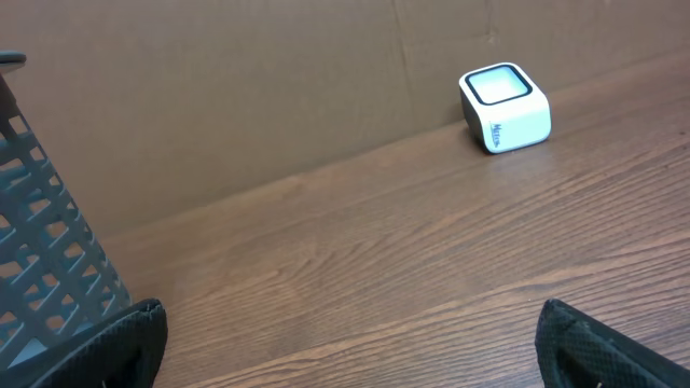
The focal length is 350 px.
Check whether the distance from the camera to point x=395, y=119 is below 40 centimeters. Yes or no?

no

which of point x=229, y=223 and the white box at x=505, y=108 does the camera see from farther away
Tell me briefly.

Farther: point x=229, y=223

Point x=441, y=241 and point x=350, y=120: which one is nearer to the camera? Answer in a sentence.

Point x=441, y=241 is nearer the lens.

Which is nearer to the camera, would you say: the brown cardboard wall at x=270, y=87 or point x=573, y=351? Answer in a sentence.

Point x=573, y=351 is in front.

